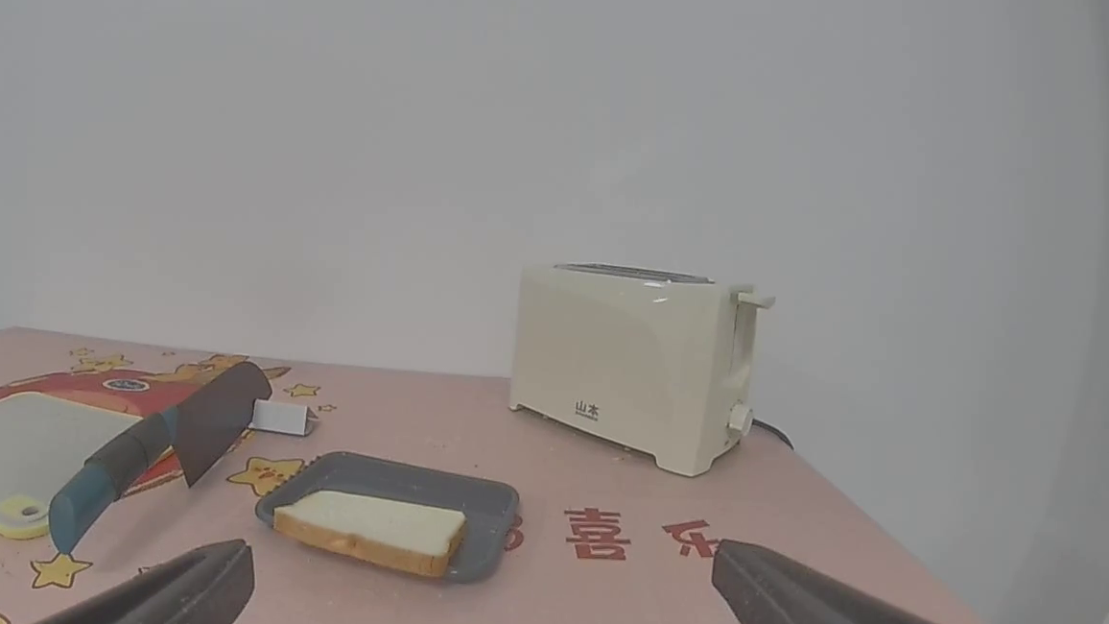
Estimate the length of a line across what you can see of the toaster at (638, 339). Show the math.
Real size ≈ 15.7 cm
Opposite edges: (619, 444), (651, 270)
Size in pixels = √((651 - 619)² + (444 - 270)²) = 177 px
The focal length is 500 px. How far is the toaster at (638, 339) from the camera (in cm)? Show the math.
Depth = focal length · real size / size in pixels = 500 · 15.7 / 177 = 44.4 cm
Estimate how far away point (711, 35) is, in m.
0.574
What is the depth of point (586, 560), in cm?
28.4
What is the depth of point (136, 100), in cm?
62.8
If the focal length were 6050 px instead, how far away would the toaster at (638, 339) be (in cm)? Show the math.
Depth = focal length · real size / size in pixels = 6050 · 15.7 / 177 = 536.6 cm
